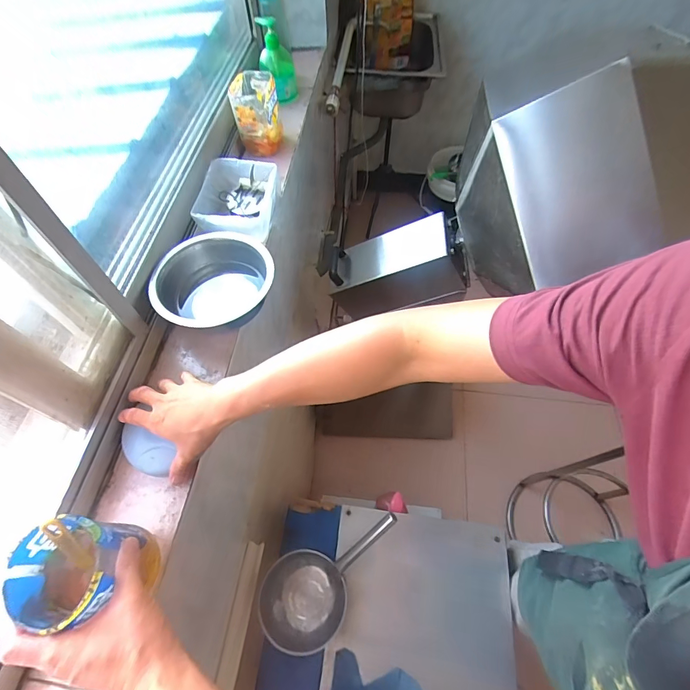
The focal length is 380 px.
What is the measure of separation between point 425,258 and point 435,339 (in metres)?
0.633

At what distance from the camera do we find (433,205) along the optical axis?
5.645ft

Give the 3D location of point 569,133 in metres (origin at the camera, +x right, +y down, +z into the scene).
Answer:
(0.333, -0.314, 0.569)

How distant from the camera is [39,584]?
1.196 ft

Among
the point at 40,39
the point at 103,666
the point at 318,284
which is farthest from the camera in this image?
the point at 40,39

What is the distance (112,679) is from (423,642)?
744mm

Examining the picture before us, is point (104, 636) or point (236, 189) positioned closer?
point (104, 636)

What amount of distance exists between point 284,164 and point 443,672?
44.35 inches

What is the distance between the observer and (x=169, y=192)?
657 millimetres

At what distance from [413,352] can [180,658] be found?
326 mm

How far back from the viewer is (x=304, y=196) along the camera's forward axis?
1.089 meters

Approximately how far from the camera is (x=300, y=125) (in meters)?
0.931

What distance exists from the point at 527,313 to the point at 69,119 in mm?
1243

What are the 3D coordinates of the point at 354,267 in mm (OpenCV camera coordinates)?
(24, -202, 992)

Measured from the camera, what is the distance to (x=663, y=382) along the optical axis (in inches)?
9.52

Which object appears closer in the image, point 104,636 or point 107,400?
point 104,636

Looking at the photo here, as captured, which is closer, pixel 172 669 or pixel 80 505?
pixel 172 669

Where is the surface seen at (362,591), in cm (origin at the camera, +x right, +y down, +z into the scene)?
(4.0, 56.2, 87.4)

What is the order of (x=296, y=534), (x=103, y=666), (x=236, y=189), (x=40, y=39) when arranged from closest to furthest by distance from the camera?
(x=103, y=666) → (x=236, y=189) → (x=296, y=534) → (x=40, y=39)

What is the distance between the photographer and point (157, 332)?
1.975ft

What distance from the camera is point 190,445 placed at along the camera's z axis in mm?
461

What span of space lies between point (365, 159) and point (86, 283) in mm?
1458

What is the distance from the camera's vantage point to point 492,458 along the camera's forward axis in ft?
4.481
